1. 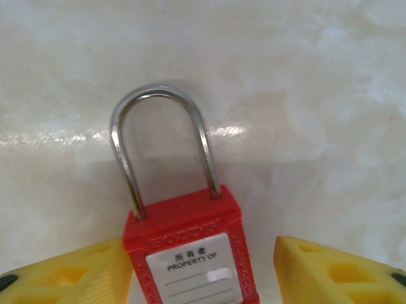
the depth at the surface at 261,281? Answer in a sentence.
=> The z-distance from the camera to the surface at 261,281 is 4.5in.
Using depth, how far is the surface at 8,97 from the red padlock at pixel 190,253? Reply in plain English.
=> Straight-line distance, the surface at 8,97 to the red padlock at pixel 190,253: 3.1in.
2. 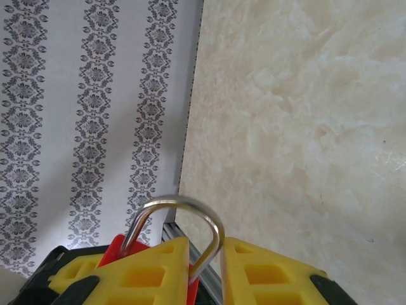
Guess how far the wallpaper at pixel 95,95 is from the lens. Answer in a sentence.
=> The depth of the wallpaper at pixel 95,95 is 22.3in.
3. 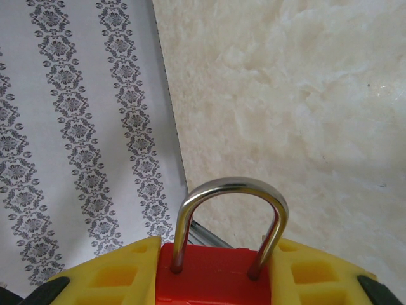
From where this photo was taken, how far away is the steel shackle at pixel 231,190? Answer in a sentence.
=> The distance between the lens and the steel shackle at pixel 231,190 is 2.7in.
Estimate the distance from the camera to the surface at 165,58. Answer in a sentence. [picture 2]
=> The distance between the camera and the surface at 165,58 comes out to 24.4in.
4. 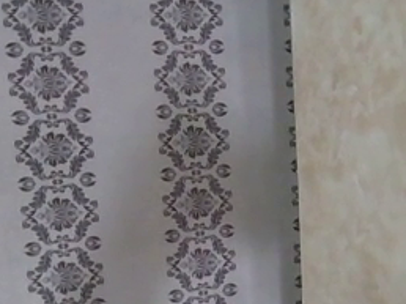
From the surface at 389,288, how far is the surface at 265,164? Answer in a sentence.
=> The distance of the surface at 389,288 from the surface at 265,164 is about 9.5in.
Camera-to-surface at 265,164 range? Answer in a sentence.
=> The z-distance from the camera to the surface at 265,164 is 24.8in.
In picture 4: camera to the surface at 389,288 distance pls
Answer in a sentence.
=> The surface at 389,288 is at a depth of 16.1in.
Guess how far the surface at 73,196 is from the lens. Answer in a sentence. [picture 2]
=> The surface at 73,196 sits 23.0in from the camera.
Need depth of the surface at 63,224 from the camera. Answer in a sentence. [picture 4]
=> The distance from the camera to the surface at 63,224 is 22.5in.
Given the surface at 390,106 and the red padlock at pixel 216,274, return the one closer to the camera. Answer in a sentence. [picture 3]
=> In the comparison between the surface at 390,106 and the red padlock at pixel 216,274, the closer to the camera is the red padlock at pixel 216,274.
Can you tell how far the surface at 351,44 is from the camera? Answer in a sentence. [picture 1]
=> From the lens, the surface at 351,44 is about 3.7in away.
